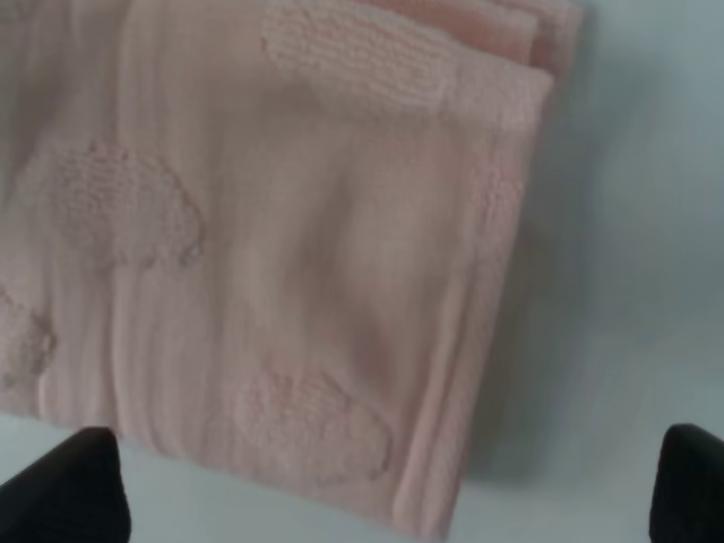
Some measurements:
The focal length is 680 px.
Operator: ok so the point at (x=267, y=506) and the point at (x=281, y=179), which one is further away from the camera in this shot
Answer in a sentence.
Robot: Between the point at (x=267, y=506) and the point at (x=281, y=179), the object deeper in the scene is the point at (x=267, y=506).
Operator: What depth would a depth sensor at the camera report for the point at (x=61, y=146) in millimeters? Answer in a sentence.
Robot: The distance from the camera to the point at (x=61, y=146) is 164 mm.
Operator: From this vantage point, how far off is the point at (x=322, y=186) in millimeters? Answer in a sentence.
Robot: Seen from the camera, the point at (x=322, y=186) lies at a depth of 152 mm.
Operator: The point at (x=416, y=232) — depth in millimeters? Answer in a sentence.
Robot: The point at (x=416, y=232) is at a depth of 152 mm.
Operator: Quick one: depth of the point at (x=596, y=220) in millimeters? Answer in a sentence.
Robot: The image puts the point at (x=596, y=220) at a depth of 146 mm.
